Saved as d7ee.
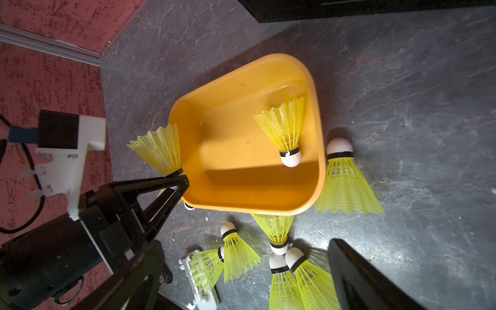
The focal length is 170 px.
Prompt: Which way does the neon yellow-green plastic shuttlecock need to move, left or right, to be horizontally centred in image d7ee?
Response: left

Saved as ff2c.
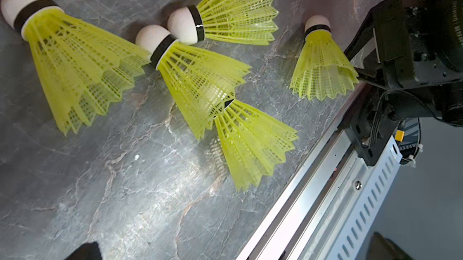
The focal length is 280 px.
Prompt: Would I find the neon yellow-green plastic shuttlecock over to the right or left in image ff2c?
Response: right

